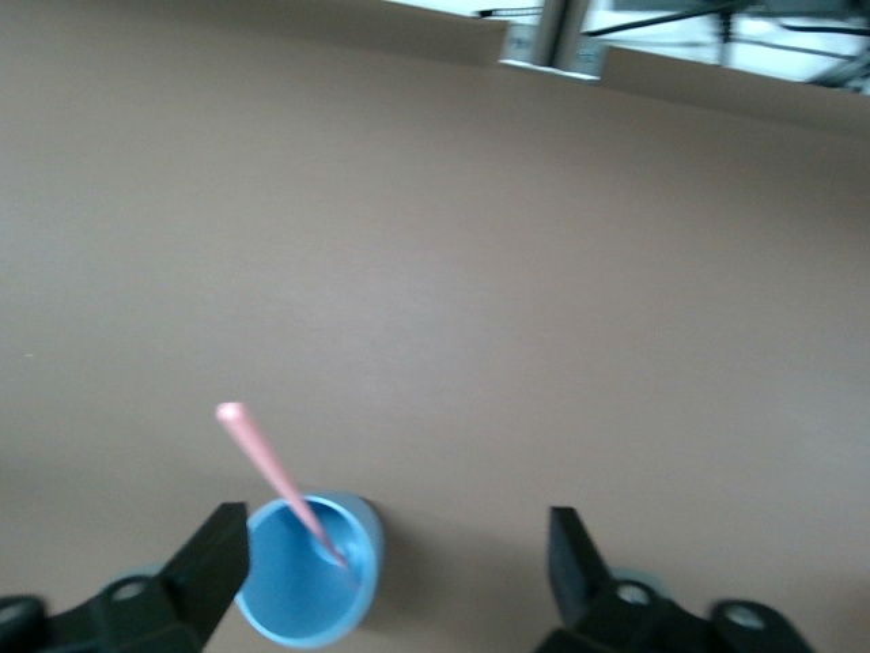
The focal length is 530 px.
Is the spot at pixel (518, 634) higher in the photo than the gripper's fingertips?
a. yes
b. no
b
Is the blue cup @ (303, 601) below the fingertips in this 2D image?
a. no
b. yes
b
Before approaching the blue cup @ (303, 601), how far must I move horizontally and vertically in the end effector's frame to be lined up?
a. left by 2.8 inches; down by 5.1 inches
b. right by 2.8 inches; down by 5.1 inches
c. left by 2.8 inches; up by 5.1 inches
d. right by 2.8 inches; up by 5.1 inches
a
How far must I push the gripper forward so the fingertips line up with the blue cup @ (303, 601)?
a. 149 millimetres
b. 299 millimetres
a
